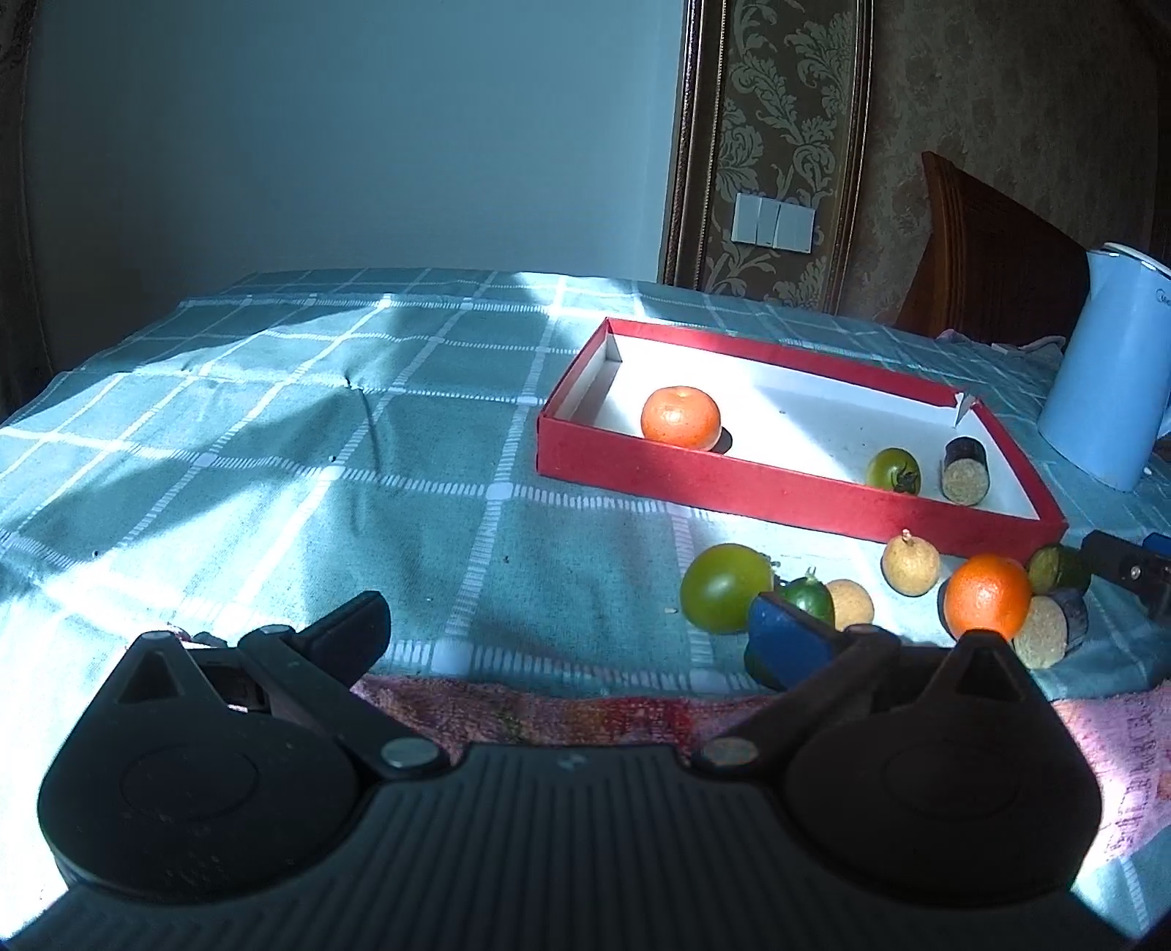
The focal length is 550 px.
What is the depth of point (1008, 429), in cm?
41.3
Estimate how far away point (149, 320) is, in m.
0.774
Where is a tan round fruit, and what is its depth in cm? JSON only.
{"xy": [908, 559], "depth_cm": 20.8}
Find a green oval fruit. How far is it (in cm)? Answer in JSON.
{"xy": [892, 470], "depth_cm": 27.2}
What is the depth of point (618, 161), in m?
0.798
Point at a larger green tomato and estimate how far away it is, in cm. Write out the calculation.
Position in the image: (725, 576)
Edges: (698, 627), (749, 547)
Apparent size = sqrt((749 - 698)^2 + (627 - 547)^2) = 95 px
Physical size: about 3.4 cm
Depth = focal length * physical size / apparent size = 550 * 3.4 / 95 = 19.7 cm
